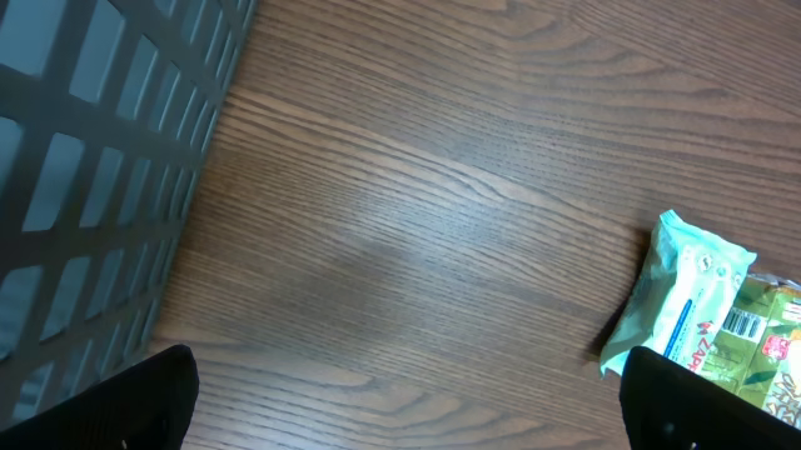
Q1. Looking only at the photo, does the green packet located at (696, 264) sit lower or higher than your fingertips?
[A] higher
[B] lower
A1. A

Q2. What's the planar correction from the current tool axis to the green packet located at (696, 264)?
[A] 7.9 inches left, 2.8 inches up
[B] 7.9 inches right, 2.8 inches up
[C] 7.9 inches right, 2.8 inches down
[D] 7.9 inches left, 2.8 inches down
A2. C

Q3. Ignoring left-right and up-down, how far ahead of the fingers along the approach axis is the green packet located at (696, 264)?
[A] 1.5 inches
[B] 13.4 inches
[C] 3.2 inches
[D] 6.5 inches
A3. D

